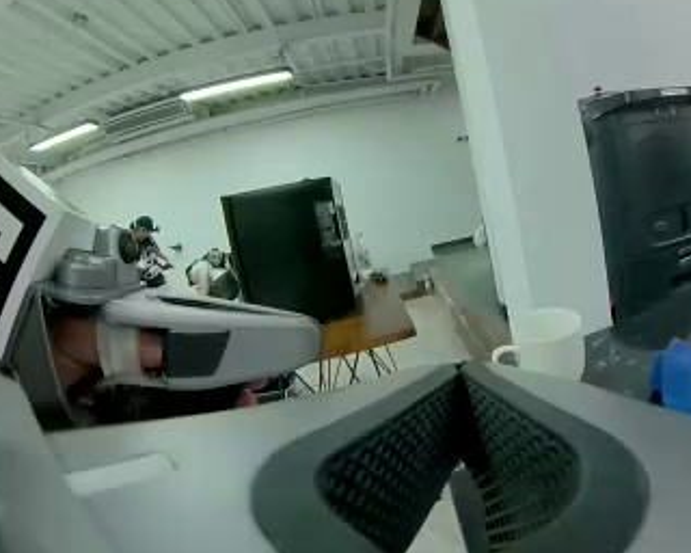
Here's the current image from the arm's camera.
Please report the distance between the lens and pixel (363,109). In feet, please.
12.8 feet

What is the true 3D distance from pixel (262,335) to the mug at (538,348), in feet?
0.8 feet

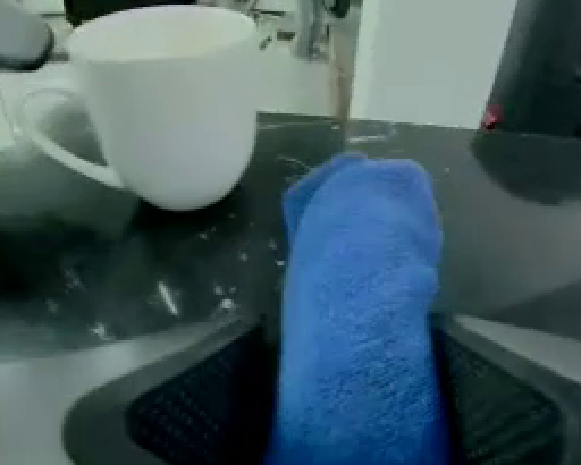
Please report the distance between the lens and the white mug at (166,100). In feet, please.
0.4 feet

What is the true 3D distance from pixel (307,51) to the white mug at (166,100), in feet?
9.2 feet

